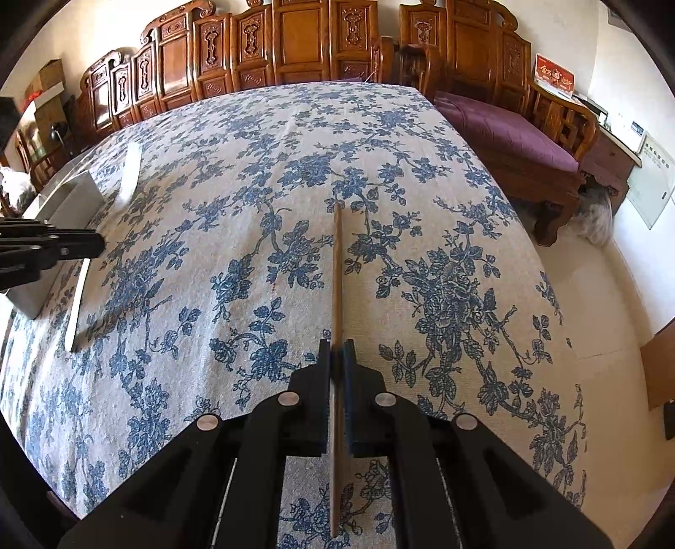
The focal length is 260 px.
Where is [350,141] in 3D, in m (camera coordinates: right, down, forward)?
(0.017, -0.167, 0.270)

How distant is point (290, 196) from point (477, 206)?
166 millimetres

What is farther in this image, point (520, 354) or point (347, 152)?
point (347, 152)

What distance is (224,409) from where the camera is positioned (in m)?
0.114

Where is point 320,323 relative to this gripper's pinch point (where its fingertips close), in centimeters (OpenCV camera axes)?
(-1.0, -1.6, 1.3)

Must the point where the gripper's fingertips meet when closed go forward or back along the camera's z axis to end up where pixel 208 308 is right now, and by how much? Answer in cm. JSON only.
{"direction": "forward", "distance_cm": 1.9}

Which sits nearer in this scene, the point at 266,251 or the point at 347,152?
the point at 266,251

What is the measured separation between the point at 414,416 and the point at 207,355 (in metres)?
0.114

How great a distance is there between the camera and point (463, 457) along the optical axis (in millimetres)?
52

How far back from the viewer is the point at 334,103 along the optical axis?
373 millimetres

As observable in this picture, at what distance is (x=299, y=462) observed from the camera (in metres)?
0.100

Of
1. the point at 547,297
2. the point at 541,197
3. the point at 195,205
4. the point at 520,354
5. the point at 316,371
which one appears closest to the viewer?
the point at 316,371

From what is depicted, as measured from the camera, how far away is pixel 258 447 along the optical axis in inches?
2.21

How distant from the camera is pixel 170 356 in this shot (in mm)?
129

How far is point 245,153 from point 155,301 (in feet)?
0.666

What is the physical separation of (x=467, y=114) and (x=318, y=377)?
868 millimetres

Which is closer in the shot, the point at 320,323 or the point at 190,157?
the point at 320,323

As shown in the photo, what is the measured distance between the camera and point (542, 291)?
5.87 inches

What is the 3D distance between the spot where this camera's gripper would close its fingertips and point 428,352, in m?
0.049

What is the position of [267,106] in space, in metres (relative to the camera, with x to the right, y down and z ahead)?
(-0.127, -0.328, 0.385)

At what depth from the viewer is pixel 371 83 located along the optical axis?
0.485 metres

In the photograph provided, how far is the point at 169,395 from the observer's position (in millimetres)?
115

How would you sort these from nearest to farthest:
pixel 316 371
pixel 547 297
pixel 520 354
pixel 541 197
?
pixel 316 371 < pixel 520 354 < pixel 547 297 < pixel 541 197

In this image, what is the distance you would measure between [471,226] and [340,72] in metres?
1.185

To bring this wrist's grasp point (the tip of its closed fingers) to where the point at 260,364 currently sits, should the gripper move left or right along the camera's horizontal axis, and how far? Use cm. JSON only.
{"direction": "left", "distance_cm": 4.1}

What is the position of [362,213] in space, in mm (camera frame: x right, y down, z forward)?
(20, -55, 194)

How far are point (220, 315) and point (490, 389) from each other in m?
0.160
